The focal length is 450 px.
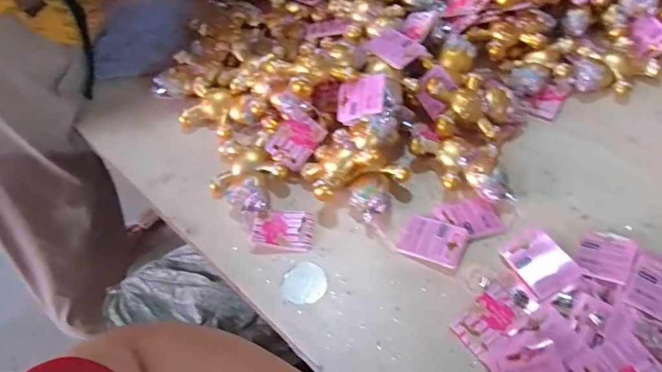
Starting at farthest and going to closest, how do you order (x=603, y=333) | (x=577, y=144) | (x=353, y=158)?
(x=577, y=144) > (x=353, y=158) > (x=603, y=333)

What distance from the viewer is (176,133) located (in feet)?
1.912

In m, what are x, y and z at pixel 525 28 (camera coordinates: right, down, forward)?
(0.259, -0.209, 0.593)

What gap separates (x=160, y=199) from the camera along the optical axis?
51.8 cm

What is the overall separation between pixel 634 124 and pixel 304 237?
0.415 metres

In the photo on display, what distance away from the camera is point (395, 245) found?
0.451 m

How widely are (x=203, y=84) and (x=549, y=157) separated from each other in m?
0.444

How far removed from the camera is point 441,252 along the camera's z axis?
0.437 m

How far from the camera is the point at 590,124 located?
0.543 m

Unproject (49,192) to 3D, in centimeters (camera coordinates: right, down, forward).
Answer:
(-42.0, 1.0, 66.6)

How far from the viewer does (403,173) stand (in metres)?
0.479

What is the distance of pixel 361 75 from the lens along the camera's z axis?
1.683 feet

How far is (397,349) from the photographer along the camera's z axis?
38.8 cm

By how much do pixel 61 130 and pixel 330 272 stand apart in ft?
1.484

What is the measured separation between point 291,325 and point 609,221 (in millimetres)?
339

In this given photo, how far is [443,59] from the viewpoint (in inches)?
22.42

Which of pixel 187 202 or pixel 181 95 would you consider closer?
pixel 187 202

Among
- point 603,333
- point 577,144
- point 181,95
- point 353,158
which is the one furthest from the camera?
point 181,95

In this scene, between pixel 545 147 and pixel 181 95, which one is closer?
pixel 545 147

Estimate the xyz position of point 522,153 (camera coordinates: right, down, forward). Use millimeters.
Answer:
(223, -38, 521)

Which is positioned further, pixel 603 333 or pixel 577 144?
pixel 577 144

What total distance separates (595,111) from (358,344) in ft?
1.362

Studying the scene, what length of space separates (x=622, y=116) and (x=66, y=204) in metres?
0.785
